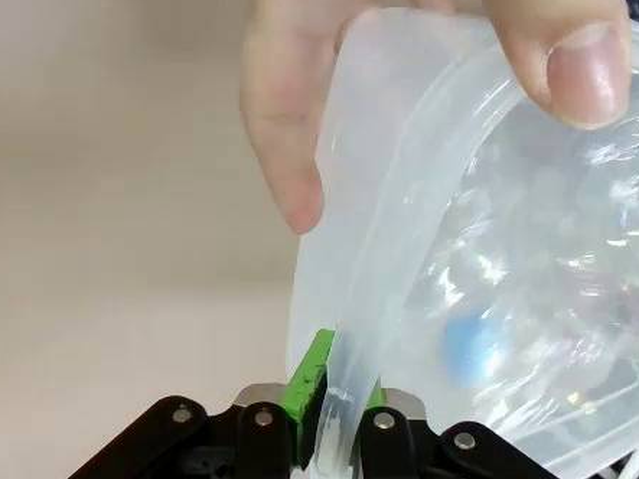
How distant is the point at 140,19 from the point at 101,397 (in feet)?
0.91

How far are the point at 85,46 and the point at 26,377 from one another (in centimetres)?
23.8

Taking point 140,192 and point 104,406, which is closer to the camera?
point 140,192

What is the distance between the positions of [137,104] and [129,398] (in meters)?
0.23

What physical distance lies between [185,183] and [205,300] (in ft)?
0.30

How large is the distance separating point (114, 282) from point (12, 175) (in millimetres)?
103

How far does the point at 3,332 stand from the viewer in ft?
1.04

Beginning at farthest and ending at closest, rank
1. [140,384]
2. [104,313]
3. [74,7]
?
1. [140,384]
2. [104,313]
3. [74,7]

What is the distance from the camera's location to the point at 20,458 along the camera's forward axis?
356 mm

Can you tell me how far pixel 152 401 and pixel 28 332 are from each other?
0.385 feet

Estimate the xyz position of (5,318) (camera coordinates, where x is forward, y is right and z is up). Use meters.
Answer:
(0.313, -0.216, -0.055)

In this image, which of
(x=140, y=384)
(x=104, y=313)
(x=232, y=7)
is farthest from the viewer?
(x=140, y=384)

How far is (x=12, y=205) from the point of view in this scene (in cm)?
29.0

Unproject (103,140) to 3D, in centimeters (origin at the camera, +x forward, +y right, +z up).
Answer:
(30.3, -13.5, 6.1)

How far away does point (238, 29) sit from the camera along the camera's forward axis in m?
0.31

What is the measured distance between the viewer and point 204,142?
0.33 meters

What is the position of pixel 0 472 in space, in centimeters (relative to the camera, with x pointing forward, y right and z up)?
(35.2, -26.7, -19.8)

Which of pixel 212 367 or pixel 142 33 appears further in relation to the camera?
pixel 212 367

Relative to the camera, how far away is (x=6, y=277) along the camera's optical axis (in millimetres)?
304

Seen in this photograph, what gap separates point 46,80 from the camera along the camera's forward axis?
272 millimetres

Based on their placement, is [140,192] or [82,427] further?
[82,427]

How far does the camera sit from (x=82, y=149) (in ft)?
0.98

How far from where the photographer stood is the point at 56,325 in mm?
333
